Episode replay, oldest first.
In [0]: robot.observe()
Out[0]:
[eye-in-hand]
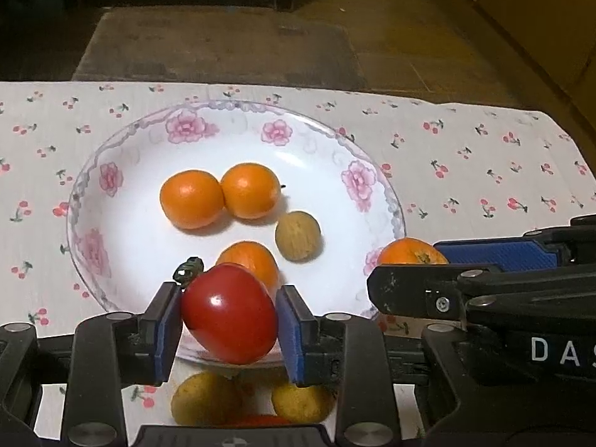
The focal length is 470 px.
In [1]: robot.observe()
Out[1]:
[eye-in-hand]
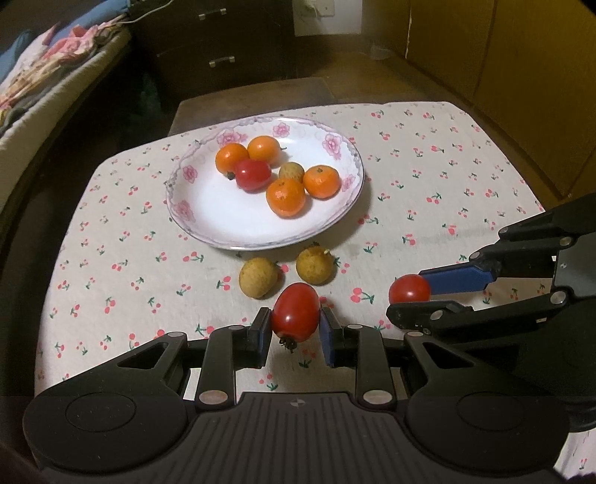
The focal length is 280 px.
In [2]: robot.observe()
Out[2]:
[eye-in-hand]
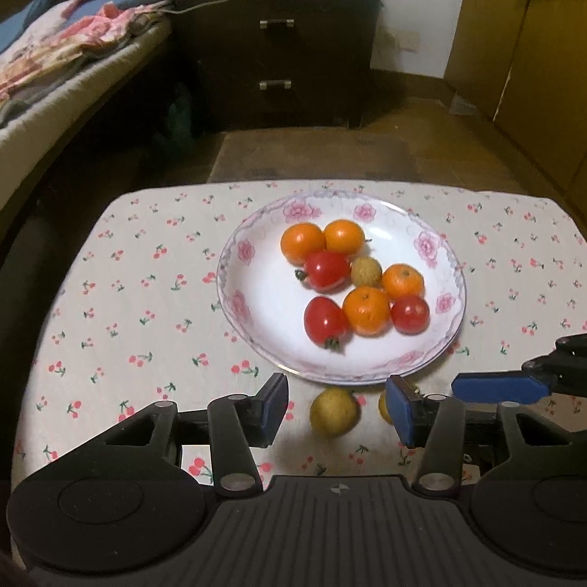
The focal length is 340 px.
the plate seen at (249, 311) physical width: 182 mm.
